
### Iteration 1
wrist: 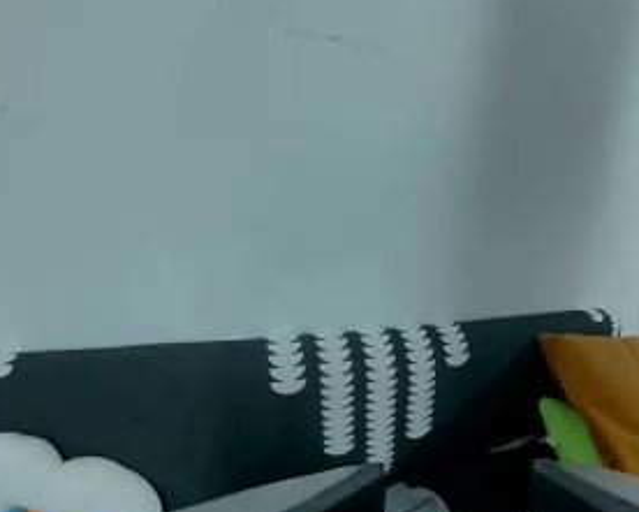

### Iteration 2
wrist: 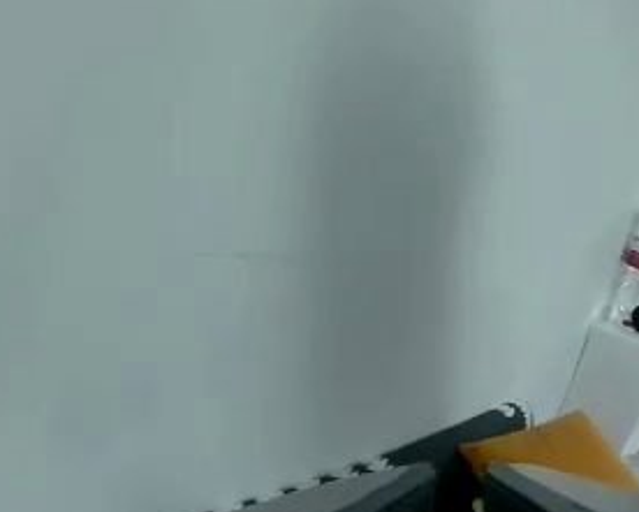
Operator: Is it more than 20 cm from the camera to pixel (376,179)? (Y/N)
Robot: Y
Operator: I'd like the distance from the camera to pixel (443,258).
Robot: 51.7 cm
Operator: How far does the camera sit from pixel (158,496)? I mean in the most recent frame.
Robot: 42.1 cm
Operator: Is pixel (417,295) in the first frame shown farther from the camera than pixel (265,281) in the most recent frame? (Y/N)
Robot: Y
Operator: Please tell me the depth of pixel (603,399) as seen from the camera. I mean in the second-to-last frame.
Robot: 41.0 cm
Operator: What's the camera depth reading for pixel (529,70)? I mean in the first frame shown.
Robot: 37.4 cm
